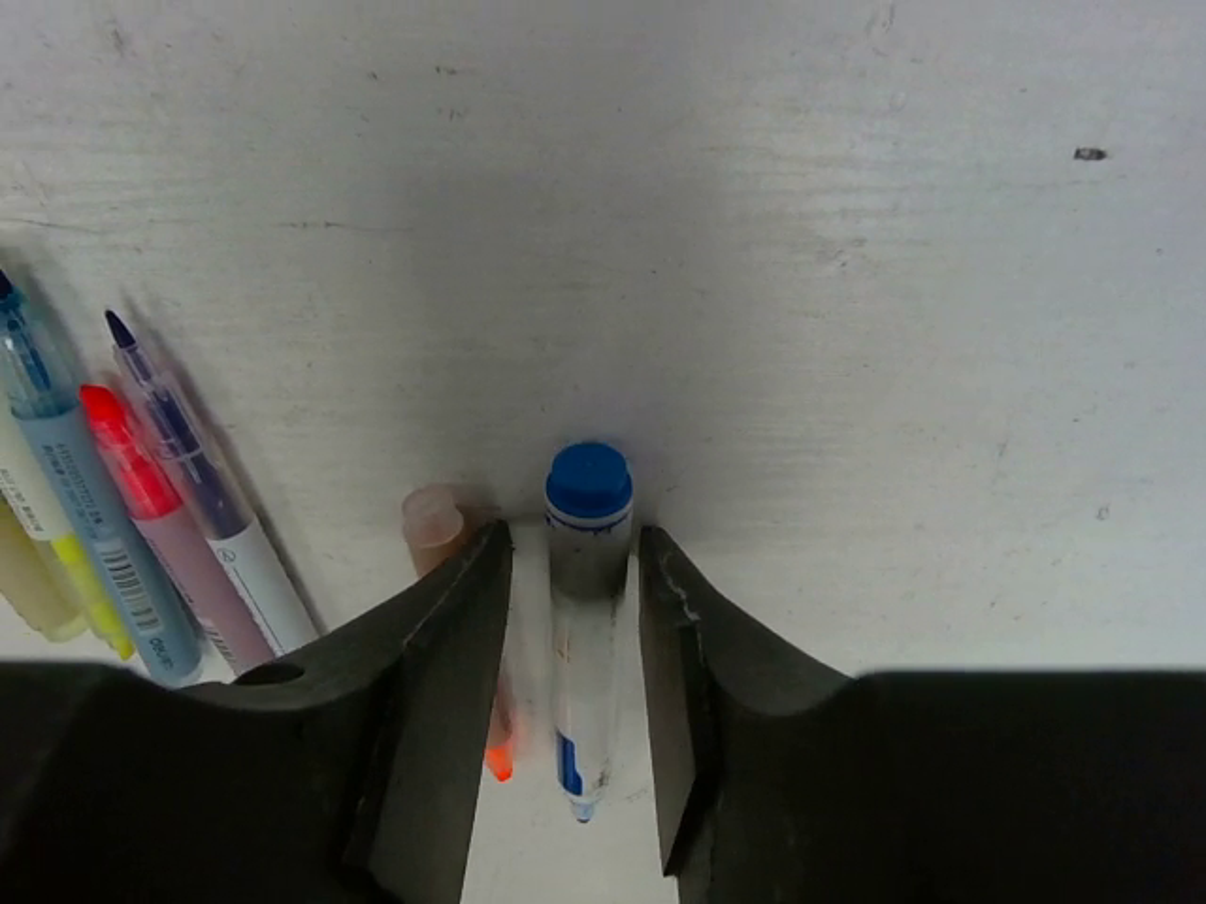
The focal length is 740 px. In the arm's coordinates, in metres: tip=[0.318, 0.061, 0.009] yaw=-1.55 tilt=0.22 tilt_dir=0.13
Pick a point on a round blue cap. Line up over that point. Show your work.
Round blue cap: at (588, 484)
Where the gripper would land: (572, 544)
Offset right in the image ≈ 0.003 m
Offset up in the image ≈ 0.022 m
Image right, in the arm's axes = (cos(yaw), sin(yaw)) = (cos(-1.55), sin(-1.55)) = (0.021, -1.000)
Image up, in the arm's axes = (-sin(yaw), cos(yaw)) = (1.000, 0.021)
Move = offset right × image right + offset up × image up = 0.003 × (0.021, -1.000) + 0.022 × (1.000, 0.021) = (0.022, -0.003) m
New position = tip + move = (0.318, 0.061) + (0.022, -0.003) = (0.340, 0.058) m
Distance to move = √(0.022² + (-0.003)²) = 0.022 m
Already lined up (within 0.02 m)? 0.022 ≥ 0.02, so no
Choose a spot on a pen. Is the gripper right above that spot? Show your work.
Pen: at (181, 443)
Where the gripper would land: (572, 544)
Offset right in the image ≈ -0.066 m
Offset up in the image ≈ 0.029 m
Image right, in the arm's axes = (cos(yaw), sin(yaw)) = (cos(-1.55), sin(-1.55)) = (0.021, -1.000)
Image up, in the arm's axes = (-sin(yaw), cos(yaw)) = (1.000, 0.021)
Move = offset right × image right + offset up × image up = -0.066 × (0.021, -1.000) + 0.029 × (1.000, 0.021) = (0.028, 0.067) m
New position = tip + move = (0.318, 0.061) + (0.028, 0.067) = (0.346, 0.128) m
Distance to move = √(0.028² + 0.067²) = 0.073 m
Lined up (within 0.02 m)? 0.073 ≥ 0.02, so no
